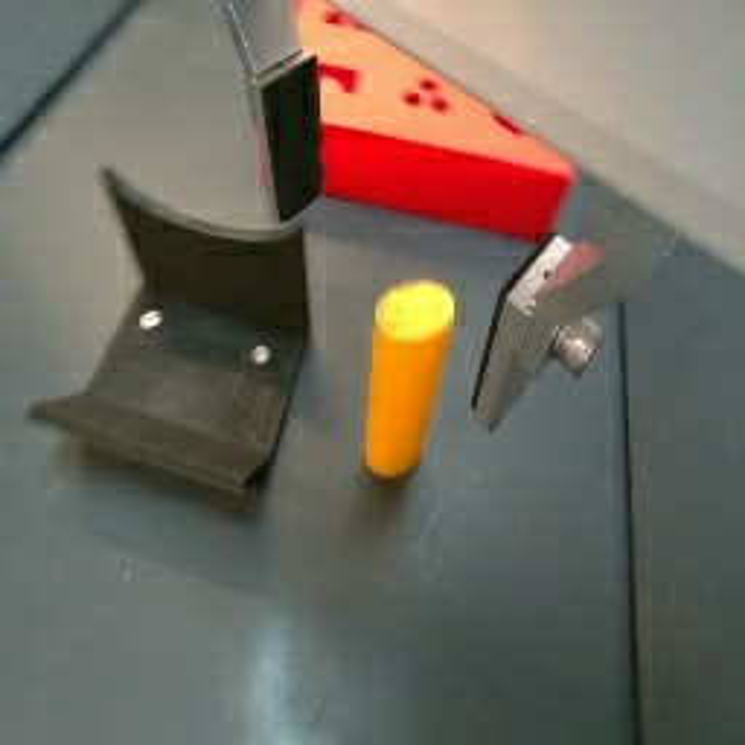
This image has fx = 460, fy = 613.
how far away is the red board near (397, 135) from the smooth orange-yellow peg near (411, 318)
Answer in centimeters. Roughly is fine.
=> ~17 cm
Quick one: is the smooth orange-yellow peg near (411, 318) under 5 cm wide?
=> Yes
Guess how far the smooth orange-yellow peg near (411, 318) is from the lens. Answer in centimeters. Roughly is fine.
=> ~19 cm
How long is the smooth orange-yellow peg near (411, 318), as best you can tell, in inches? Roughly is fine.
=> ~4 in
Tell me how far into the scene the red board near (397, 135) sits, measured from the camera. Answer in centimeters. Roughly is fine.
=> ~32 cm
